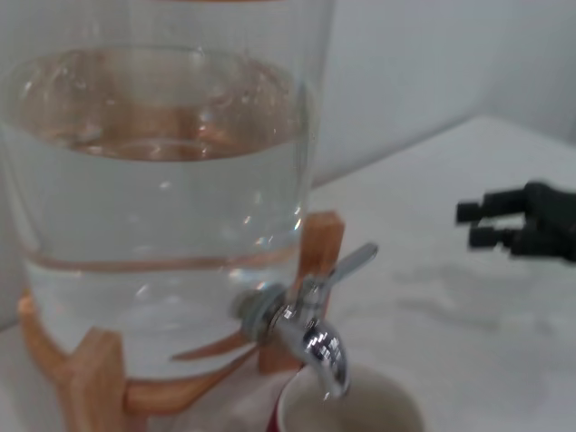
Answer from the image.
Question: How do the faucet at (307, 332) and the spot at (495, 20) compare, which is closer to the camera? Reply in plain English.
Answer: From the camera's viewpoint, the closer of the faucet at (307, 332) and the spot at (495, 20) is the faucet at (307, 332).

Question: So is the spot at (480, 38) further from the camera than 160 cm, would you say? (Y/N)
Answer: N

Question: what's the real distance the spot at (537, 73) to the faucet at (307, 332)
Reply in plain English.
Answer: The 3D distance between the spot at (537, 73) and the faucet at (307, 332) comes to 79.8 cm.

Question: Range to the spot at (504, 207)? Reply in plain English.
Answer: The spot at (504, 207) lies at roughly 44.1 cm from the camera.

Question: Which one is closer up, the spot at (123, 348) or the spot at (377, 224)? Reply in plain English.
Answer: In the comparison between the spot at (123, 348) and the spot at (377, 224), the closer to the camera is the spot at (123, 348).

